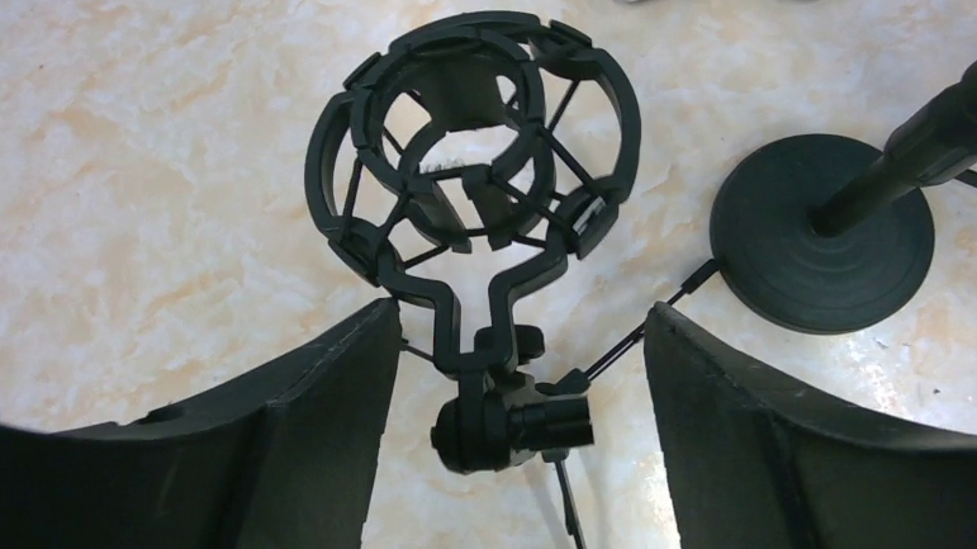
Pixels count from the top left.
the round-base stand at column 826, row 283 lateral displacement = 16.0 cm to the right
tool tip to the round-base stand at column 826, row 283 along axis = 8.5 cm
